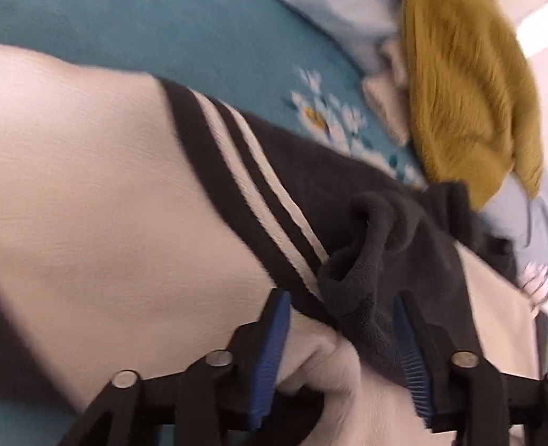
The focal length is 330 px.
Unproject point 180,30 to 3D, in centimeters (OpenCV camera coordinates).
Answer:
(-8.0, -14.6, 21.4)

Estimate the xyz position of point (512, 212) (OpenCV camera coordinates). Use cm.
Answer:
(33.0, -1.2, 36.5)

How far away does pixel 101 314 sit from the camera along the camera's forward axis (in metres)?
0.112

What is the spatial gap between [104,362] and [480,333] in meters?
0.269

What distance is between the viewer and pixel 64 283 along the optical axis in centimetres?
11.1

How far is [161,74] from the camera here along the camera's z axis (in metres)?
0.191

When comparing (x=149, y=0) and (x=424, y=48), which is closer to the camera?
(x=149, y=0)

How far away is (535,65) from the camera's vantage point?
1076 mm

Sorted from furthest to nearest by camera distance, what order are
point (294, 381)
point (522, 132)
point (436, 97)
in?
point (522, 132) > point (436, 97) > point (294, 381)

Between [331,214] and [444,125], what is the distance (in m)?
0.207

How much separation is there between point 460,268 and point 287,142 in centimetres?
16.0

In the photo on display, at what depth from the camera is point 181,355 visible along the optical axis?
0.386 ft

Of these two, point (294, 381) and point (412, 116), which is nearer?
point (294, 381)

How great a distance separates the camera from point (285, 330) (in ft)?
0.340

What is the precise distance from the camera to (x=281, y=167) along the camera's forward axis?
0.635ft

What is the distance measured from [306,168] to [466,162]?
0.246 m

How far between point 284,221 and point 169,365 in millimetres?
99

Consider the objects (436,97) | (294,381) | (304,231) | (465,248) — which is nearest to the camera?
(294,381)

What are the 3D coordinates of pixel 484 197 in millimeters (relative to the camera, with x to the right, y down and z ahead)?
(260, -31, 343)

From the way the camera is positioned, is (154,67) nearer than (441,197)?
Yes

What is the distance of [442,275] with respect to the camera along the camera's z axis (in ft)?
0.633

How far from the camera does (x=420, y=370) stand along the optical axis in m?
0.074

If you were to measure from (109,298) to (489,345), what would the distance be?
0.951 feet
